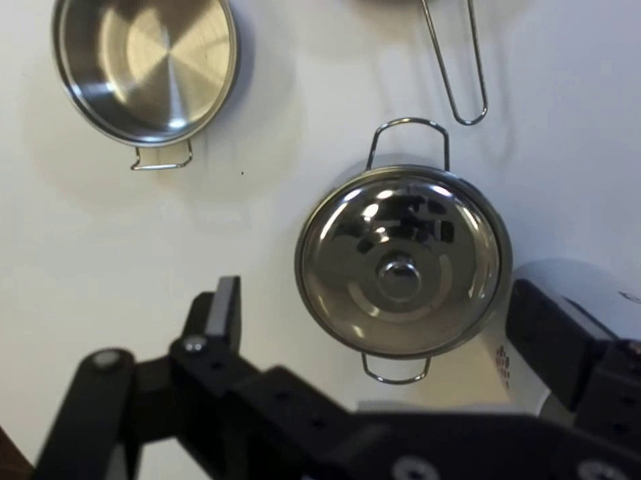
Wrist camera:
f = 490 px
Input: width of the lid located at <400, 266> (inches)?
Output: approximately 3.8 inches
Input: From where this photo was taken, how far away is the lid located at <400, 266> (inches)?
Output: approximately 9.2 inches
